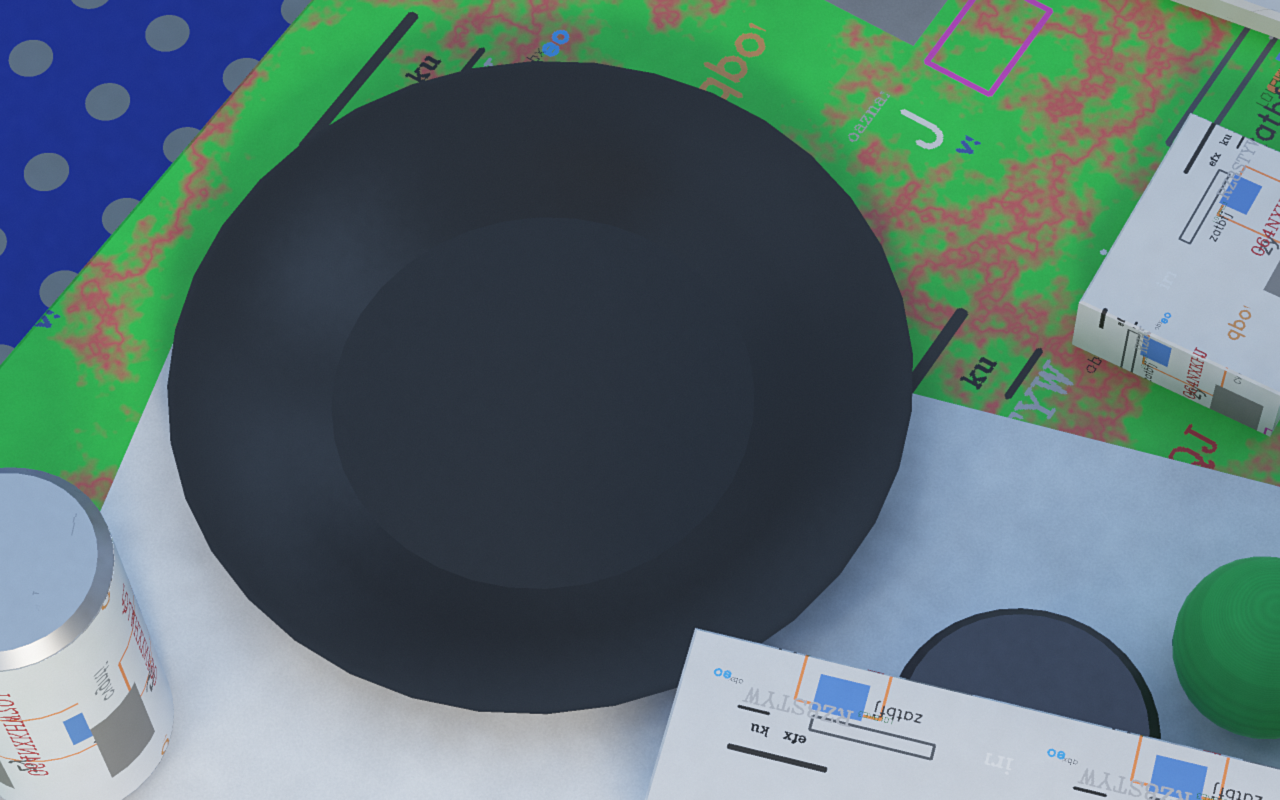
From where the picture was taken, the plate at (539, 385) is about 1.114 meters away.
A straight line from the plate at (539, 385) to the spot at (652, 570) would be 0.080 meters long.
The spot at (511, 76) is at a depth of 1.153 meters.
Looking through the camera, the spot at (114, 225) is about 1.889 meters away.
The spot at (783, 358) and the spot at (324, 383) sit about 0.156 meters from each other.
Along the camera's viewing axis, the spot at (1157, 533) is 1.084 meters out.
